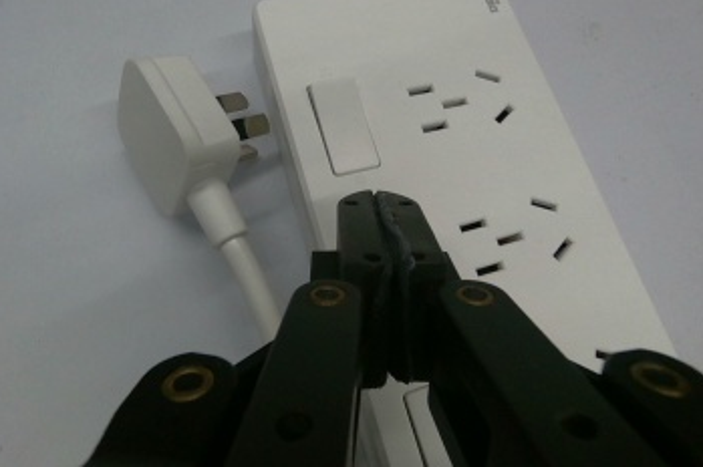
Hey, how wide's the rocker switch? -> 0.5 inches
For the log: distance between the rocker switch @ (343,125) and the strip @ (480,143)? -> 1.6 inches
What's the camera depth reading for the strip? -> 5.1 inches
